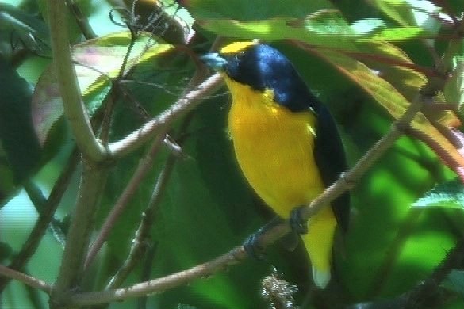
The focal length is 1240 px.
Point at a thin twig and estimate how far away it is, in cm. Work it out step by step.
Pixel: (241, 251)
Edge pixels: (72, 303), (412, 116)
Size in the image = sqrt((412 - 72)**2 + (303 - 116)**2) = 388 px
Real size ~ 13.2 cm
Distance from the camera = focal length * real size / size in the image = 1240 * 13.2 / 388 = 42.2 cm
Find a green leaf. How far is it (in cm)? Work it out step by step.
Pixel: (90, 74)
Edge pixels: (32, 113), (151, 36)
Size in the image = sqrt((151 - 32)**2 + (113 - 36)**2) = 142 px
Real size ~ 5.2 cm
Distance from the camera = focal length * real size / size in the image = 1240 * 5.2 / 142 = 45.4 cm
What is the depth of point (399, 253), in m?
0.58
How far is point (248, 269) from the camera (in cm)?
58.7
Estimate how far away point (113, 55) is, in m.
0.45
